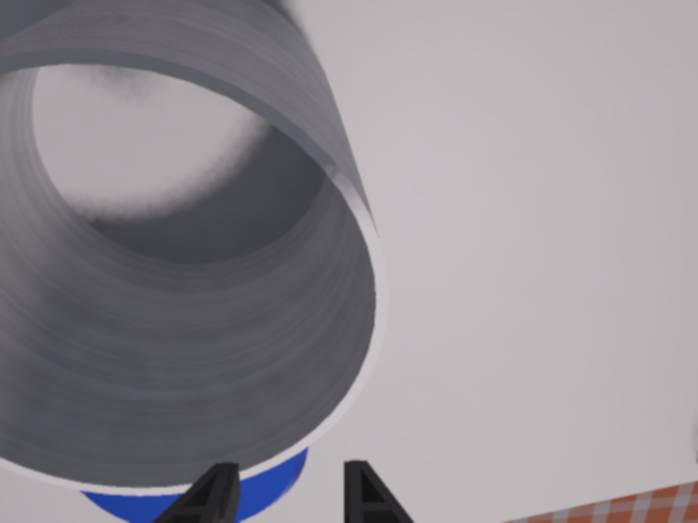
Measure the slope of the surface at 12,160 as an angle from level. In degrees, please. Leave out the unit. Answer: 88
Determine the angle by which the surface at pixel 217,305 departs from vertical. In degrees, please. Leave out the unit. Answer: 2
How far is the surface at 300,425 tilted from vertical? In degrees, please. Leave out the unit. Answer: 1
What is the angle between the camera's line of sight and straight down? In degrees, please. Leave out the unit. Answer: 32
